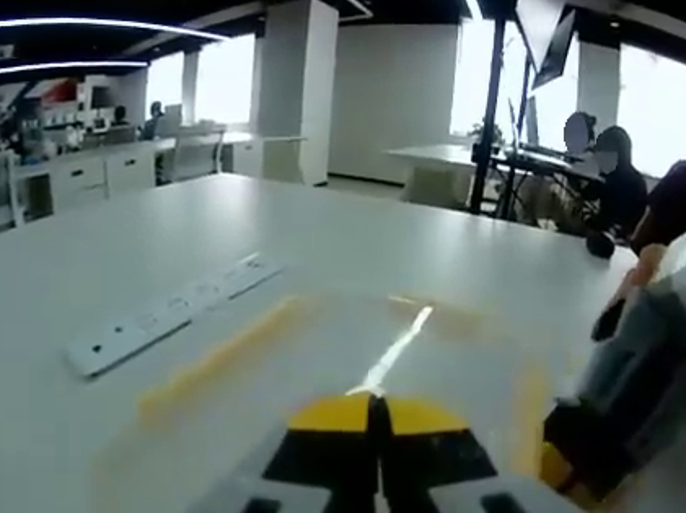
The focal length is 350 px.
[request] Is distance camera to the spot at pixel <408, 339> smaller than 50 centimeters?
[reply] Yes
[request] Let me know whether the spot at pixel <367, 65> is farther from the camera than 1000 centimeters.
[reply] No
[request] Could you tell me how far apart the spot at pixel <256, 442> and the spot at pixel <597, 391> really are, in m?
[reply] The spot at pixel <256, 442> and the spot at pixel <597, 391> sit about 0.189 meters from each other.
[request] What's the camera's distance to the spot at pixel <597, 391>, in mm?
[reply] Looking through the camera, the spot at pixel <597, 391> is about 108 millimeters away.
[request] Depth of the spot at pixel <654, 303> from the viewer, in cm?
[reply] The z-distance from the camera to the spot at pixel <654, 303> is 10.1 centimeters.
